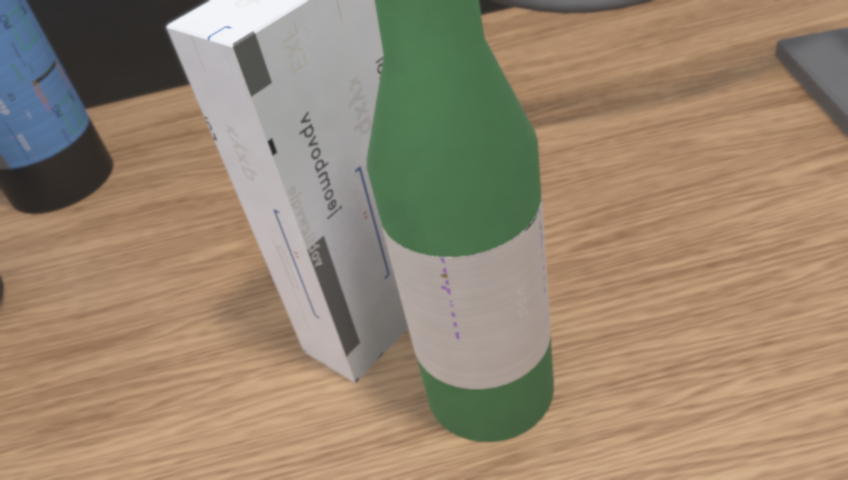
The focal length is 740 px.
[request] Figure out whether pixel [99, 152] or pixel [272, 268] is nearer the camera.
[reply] Pixel [272, 268].
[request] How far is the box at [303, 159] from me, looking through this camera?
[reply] 0.281 m.
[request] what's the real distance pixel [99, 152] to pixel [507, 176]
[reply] 0.391 m.
